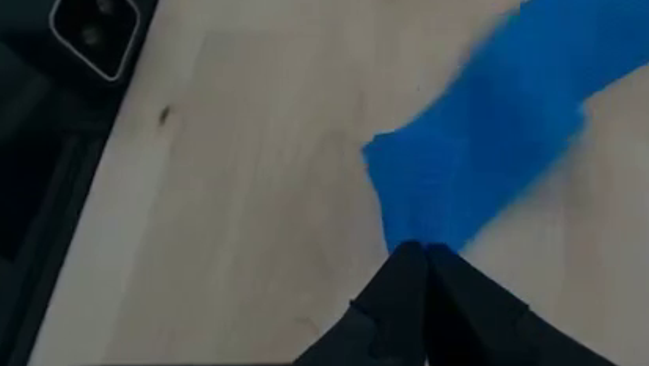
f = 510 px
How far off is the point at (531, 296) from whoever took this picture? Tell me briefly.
The z-distance from the camera to the point at (531, 296) is 18.5 cm.

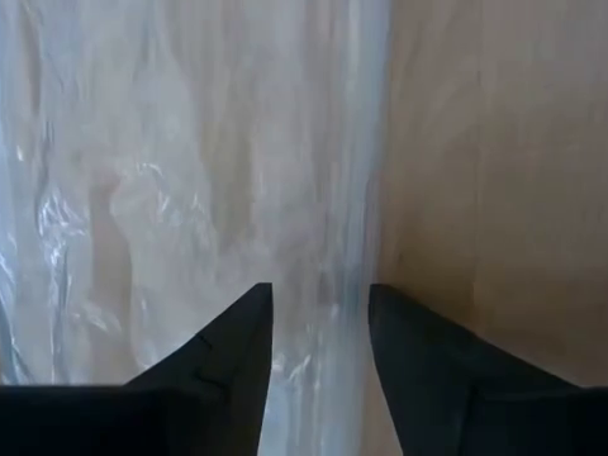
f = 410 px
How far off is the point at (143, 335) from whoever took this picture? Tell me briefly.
The z-distance from the camera to the point at (143, 335) is 14.8 cm.

